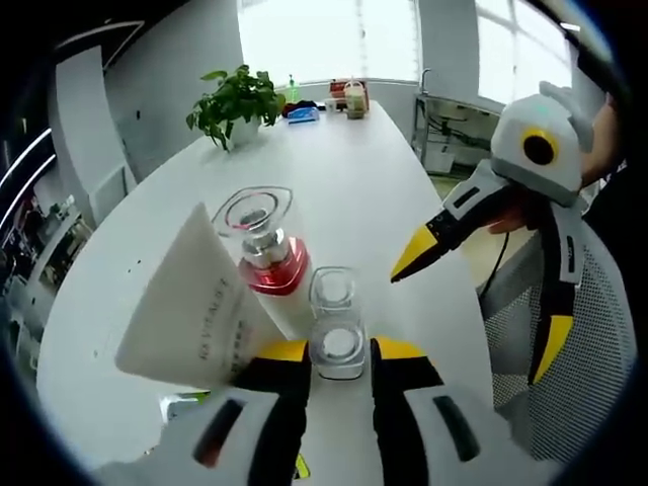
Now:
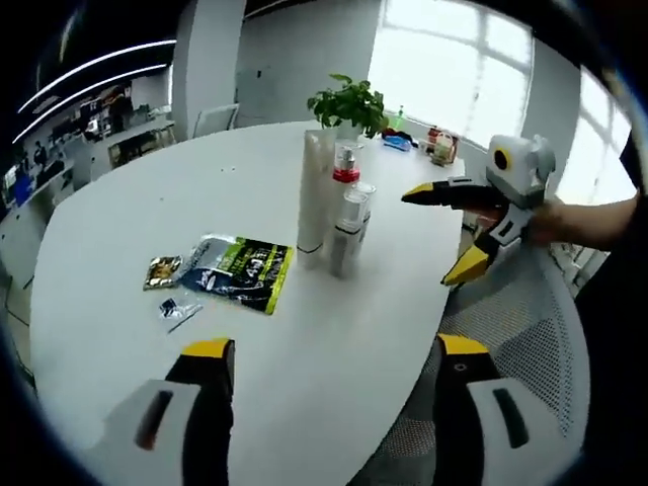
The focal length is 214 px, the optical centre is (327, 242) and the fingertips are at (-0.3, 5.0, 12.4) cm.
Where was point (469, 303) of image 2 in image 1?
[509, 298]
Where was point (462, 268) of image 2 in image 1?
[553, 352]
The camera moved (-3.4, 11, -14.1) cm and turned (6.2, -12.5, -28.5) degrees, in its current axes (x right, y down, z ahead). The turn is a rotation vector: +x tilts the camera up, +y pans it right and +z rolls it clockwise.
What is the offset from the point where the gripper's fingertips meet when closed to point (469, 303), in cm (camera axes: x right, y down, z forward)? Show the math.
Same point in image 1: (509, 298)
Lens distortion: too large to triangulate
Estimated depth ≈ 26.4 cm
Right of the camera ≈ 21.5 cm
Down from the camera ≈ 9.2 cm
From the fingertips = (right, down, depth) - fingertips = (21.5, 9.2, 26.4) - (-0.3, 5.0, 12.4) = (21.8, 4.2, 14.0) cm
Would closing now pinch that exact spot? no
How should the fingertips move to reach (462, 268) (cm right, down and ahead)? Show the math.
Same point in image 1: (553, 352)
Lens distortion: too large to triangulate
Estimated depth ≈ 16.2 cm
Right of the camera ≈ 11.9 cm
Down from the camera ≈ 2.3 cm
From the fingertips = (right, down, depth) - fingertips = (11.9, 2.3, 16.2) - (-0.3, 5.0, 12.4) = (12.2, -2.7, 3.8) cm
Would closing now pinch that exact spot? no
